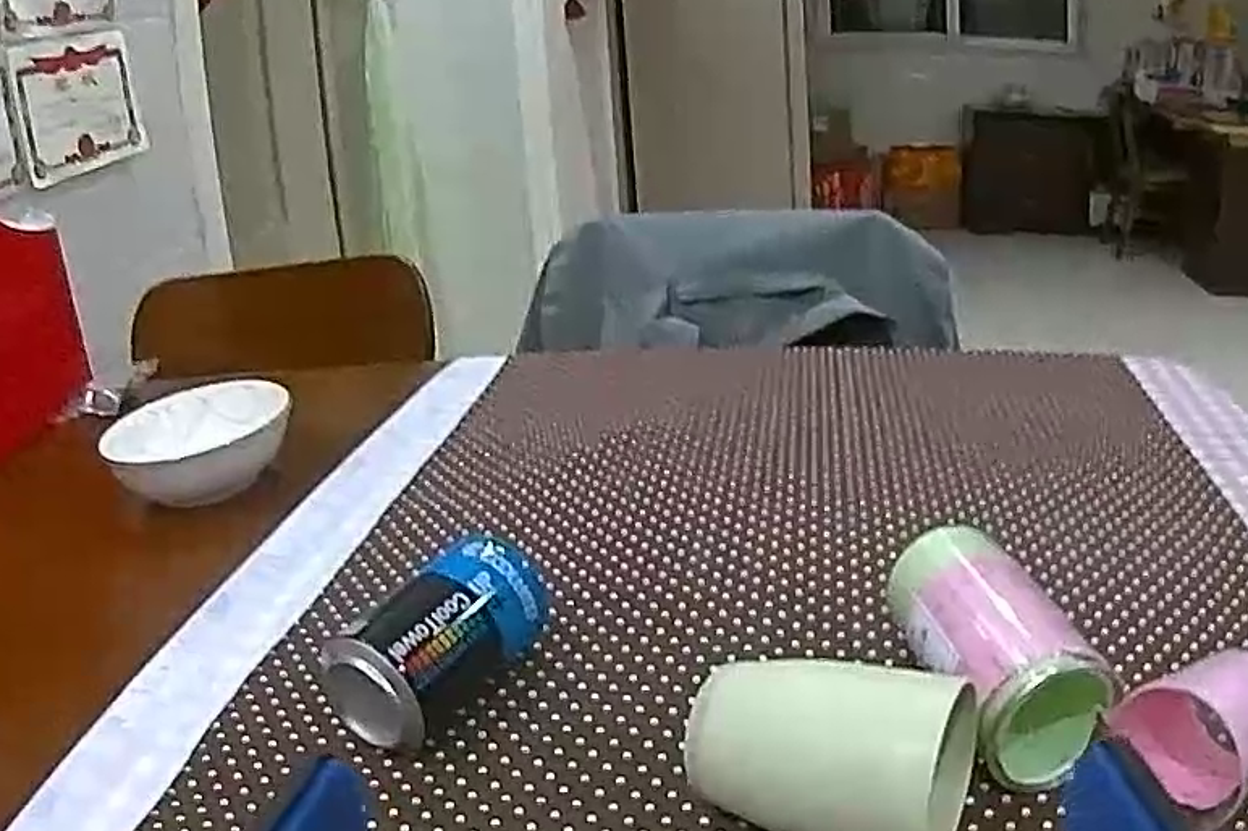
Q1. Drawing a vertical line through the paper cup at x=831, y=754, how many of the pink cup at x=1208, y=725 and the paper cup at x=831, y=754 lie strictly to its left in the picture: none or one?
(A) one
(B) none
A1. B

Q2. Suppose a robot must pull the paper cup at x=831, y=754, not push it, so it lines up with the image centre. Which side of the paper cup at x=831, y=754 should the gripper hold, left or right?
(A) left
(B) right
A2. A

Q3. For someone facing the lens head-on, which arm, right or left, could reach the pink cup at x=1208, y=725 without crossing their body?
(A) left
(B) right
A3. A

